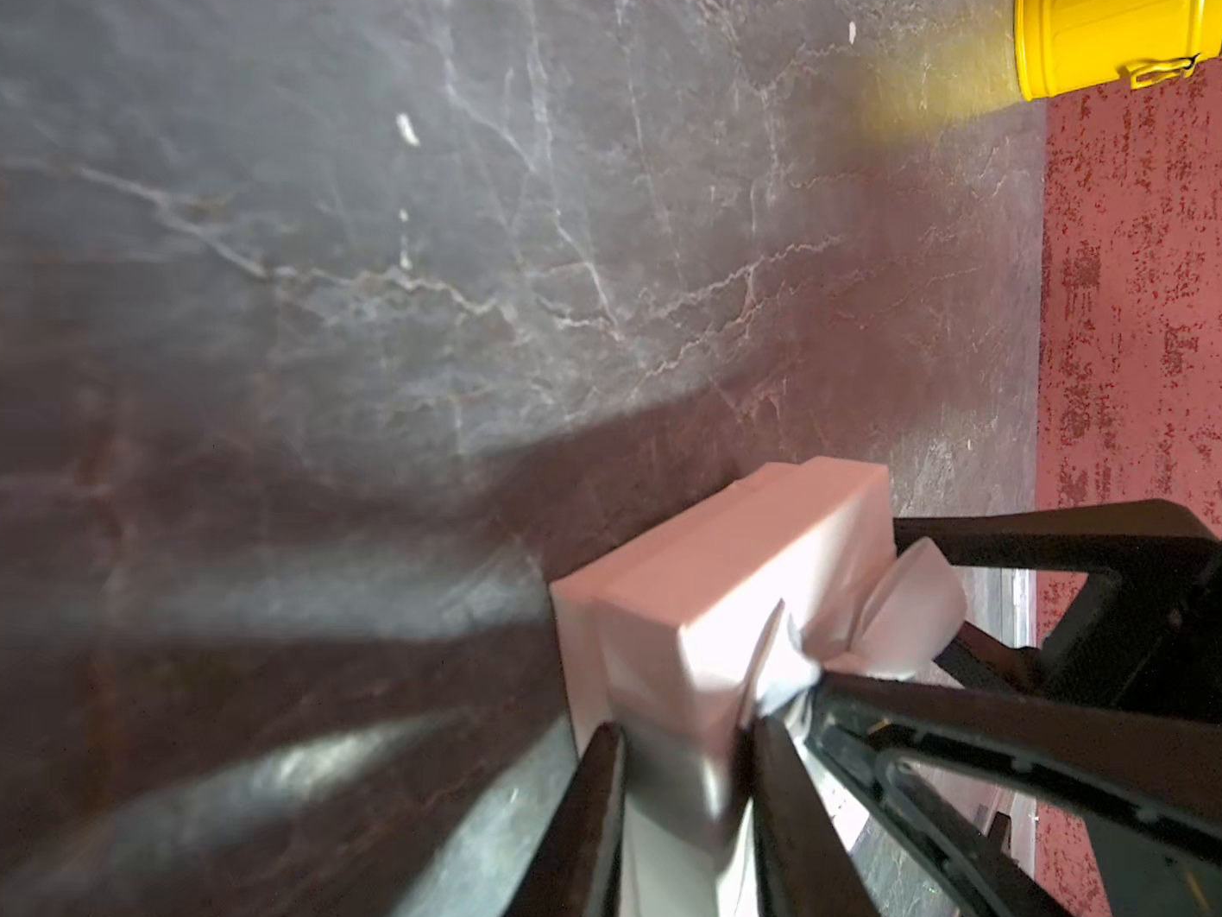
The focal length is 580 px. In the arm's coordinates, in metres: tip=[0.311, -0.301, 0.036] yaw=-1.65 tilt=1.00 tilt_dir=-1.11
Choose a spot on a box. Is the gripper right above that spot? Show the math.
Box: pixel (728, 566)
Going straight down, the gripper lands at: (690, 748)
Offset right in the image ≈ 0.006 m
Offset up in the image ≈ 0.028 m
Image right, in the arm's axes = (cos(yaw), sin(yaw)) = (cos(-1.65), sin(-1.65)) = (-0.079, -0.997)
Image up, in the arm's axes = (-sin(yaw), cos(yaw)) = (0.997, -0.079)
Move = offset right * image right + offset up * image up = 0.006 * (-0.079, -0.997) + 0.028 * (0.997, -0.079) = (0.027, -0.008) m
Goal = tip + move = (0.311, -0.301) + (0.027, -0.008) = (0.338, -0.309) m
Length of the move = sqrt(0.027^2 + (-0.008)^2) = 0.028 m
Lined up (within 0.02 m)? 0.028 >= 0.02, so no
